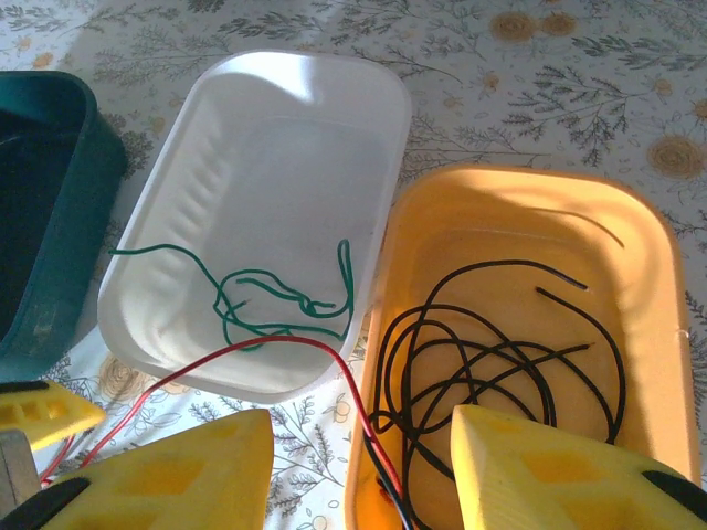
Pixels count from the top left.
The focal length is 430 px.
To aim straight at the teal tray located at (38, 116), how far up or down in the gripper frame should the gripper travel?
(A) 32 mm up (B) 32 mm down
=> A
Gripper tips nearest to the white rectangular plastic tray located at (278, 165) or the orange plastic tray located at (462, 215)?
(A) the white rectangular plastic tray (B) the orange plastic tray
=> B
Is the teal tray located at (38, 116) beyond where the jaws end up after a 500 mm advance along their pointing direction?
(A) No (B) Yes
=> A
